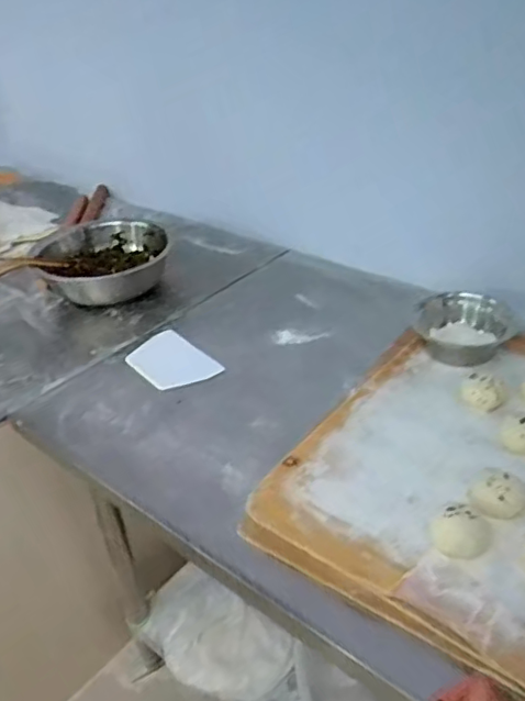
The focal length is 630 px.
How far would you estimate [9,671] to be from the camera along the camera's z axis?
1408 millimetres

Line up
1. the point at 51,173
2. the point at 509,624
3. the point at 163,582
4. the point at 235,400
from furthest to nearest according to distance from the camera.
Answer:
the point at 51,173 → the point at 163,582 → the point at 235,400 → the point at 509,624

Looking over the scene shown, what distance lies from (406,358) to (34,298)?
868 millimetres

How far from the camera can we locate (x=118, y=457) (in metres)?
1.002

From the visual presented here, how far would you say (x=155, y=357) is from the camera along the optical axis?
4.020 feet

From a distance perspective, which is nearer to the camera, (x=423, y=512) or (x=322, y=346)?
(x=423, y=512)

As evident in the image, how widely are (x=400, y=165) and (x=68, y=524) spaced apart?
3.433 ft

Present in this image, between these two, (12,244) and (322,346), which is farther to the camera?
(12,244)

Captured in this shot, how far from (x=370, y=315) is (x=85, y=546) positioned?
82.6cm

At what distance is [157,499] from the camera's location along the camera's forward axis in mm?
913

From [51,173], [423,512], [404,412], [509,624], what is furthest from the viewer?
[51,173]

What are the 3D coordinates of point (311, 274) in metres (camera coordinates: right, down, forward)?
(0.110, -0.172, 1.410)

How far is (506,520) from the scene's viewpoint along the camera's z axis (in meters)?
0.803

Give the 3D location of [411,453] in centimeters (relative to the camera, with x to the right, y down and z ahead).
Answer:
(21.7, 14.9, 90.9)

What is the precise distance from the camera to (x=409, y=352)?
1.118 m

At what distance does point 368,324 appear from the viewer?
51.06 inches

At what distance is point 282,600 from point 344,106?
992 millimetres

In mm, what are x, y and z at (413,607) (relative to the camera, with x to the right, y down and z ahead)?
(176, 298, 728)

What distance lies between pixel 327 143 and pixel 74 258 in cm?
64.4

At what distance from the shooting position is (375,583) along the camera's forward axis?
75.2cm

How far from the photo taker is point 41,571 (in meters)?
1.416

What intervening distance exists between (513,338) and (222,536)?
2.086 ft
